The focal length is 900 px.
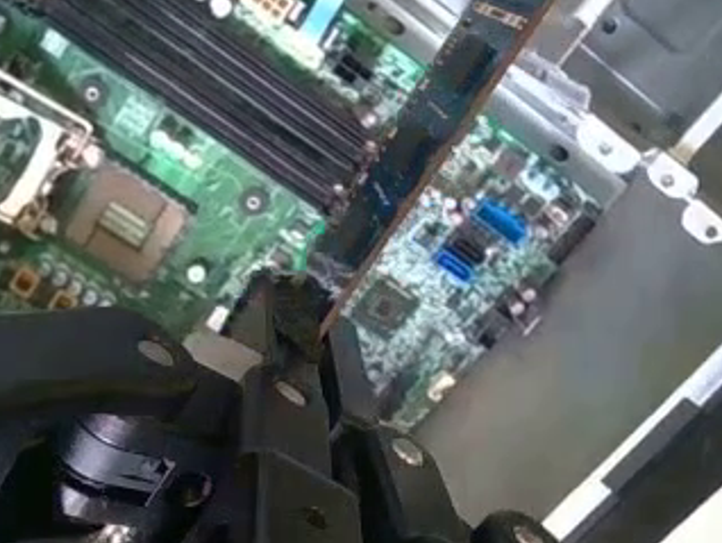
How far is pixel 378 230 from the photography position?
5.91 inches

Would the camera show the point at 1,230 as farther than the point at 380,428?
Yes

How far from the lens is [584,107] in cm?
22.3

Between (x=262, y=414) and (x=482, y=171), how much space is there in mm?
270

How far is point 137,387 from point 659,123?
1.068ft

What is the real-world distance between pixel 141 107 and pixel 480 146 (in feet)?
0.437

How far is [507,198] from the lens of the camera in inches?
14.74

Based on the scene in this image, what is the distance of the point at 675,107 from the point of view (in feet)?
1.254

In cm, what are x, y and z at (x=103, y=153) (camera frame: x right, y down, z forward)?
(-10.2, -4.6, 35.4)

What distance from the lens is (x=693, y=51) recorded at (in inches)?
14.80

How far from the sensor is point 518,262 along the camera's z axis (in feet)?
1.260

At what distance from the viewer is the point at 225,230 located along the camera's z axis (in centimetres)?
37.1

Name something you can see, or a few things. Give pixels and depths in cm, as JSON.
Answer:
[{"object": "stick", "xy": [443, 130], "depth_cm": 14.5}]

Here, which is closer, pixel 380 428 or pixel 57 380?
pixel 57 380

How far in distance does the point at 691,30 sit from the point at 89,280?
25.9 cm

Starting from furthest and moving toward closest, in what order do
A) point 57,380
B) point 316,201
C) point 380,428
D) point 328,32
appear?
point 316,201
point 328,32
point 380,428
point 57,380

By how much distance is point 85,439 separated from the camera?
9.8 cm

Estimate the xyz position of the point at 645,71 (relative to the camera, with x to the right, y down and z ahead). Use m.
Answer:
(0.111, -0.077, 0.377)
